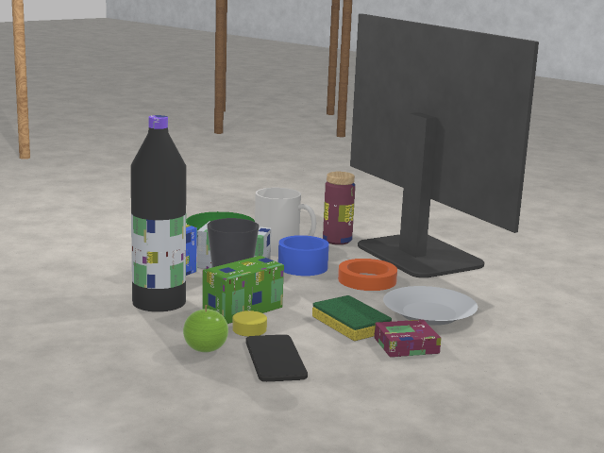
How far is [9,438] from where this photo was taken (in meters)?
1.142

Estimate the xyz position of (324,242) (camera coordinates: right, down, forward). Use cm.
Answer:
(4.1, 2.9, 177.1)

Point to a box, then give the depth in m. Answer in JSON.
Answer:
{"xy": [243, 287], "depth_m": 1.507}

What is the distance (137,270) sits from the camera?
5.024 ft

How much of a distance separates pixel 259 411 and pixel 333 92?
219.0 centimetres

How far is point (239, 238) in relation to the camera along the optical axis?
5.266ft

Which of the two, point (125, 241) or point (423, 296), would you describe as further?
point (125, 241)

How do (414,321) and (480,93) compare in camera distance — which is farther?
(480,93)

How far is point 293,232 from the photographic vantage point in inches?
72.12

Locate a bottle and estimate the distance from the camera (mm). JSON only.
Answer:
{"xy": [159, 222], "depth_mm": 1496}

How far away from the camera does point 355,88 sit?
6.526 feet

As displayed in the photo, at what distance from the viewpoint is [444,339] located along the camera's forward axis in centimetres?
147.9

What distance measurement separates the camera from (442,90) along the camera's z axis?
173.9cm

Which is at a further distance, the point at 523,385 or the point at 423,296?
the point at 423,296

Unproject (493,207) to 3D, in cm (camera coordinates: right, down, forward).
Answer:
(33.3, -3.4, 165.4)

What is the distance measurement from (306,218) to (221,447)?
0.992 metres

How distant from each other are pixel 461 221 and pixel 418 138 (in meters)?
0.395

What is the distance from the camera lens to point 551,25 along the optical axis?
14.552 ft

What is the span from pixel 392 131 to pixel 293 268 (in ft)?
1.204
